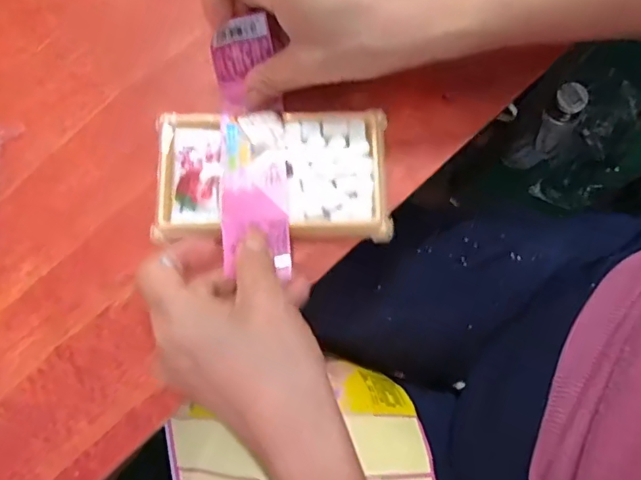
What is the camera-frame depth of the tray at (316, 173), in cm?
31.0
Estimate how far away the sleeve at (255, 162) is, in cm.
30.7
